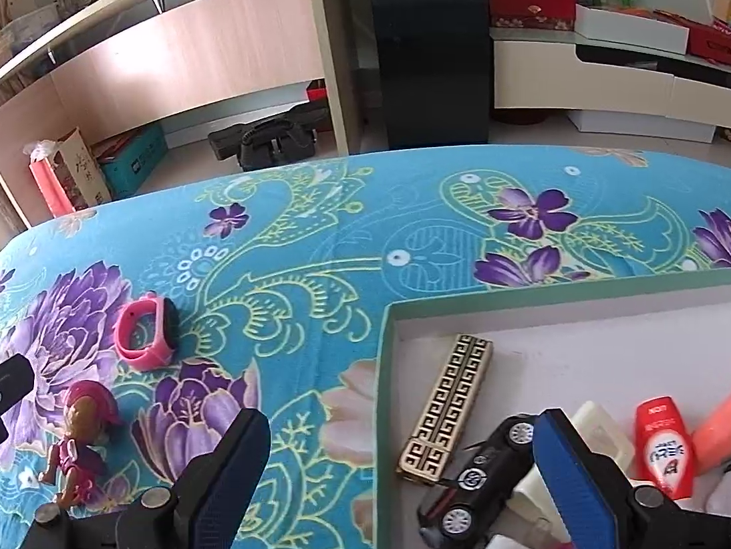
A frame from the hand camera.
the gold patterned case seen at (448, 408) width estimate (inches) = 0.8
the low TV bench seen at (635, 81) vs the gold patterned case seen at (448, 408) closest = gold patterned case
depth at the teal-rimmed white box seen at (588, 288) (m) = 0.210
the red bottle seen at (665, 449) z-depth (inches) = 5.8
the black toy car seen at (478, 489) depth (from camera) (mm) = 143
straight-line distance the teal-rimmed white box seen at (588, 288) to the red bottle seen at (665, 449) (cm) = 9.8
